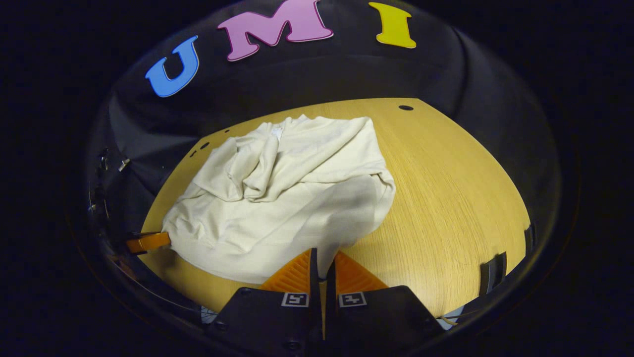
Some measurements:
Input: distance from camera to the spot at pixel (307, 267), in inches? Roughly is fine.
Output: roughly 4 in
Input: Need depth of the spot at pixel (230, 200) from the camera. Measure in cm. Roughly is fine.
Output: roughly 28 cm
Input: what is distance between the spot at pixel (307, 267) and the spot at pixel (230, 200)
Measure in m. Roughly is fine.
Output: roughly 0.24 m
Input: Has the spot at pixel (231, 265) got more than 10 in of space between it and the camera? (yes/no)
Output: no
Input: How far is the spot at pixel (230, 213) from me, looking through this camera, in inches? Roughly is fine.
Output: roughly 10 in
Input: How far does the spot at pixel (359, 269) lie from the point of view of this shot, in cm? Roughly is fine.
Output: roughly 10 cm
